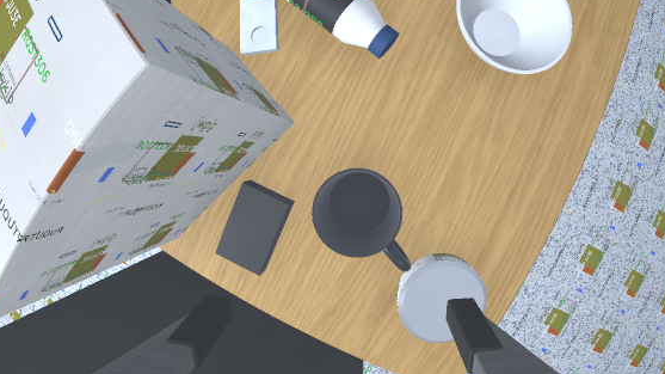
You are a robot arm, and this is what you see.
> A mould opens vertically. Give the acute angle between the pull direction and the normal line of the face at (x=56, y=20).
approximately 0 degrees
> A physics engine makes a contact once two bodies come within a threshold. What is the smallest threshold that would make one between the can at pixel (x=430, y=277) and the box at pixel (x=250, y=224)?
approximately 12.5 cm
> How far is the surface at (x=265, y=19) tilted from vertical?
approximately 89 degrees
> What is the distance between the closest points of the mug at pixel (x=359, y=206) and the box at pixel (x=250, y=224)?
approximately 3.0 cm
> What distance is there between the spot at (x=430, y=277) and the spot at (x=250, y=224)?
approximately 17.2 cm
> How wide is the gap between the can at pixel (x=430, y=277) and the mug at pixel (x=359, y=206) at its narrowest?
approximately 1.0 cm
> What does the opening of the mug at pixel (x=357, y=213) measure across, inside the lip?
approximately 6.7 cm
